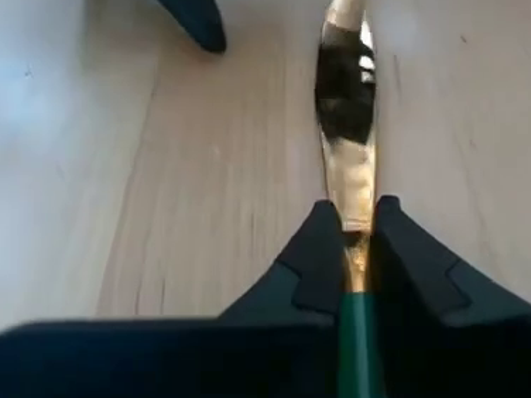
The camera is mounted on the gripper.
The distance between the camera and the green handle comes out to 86 mm.
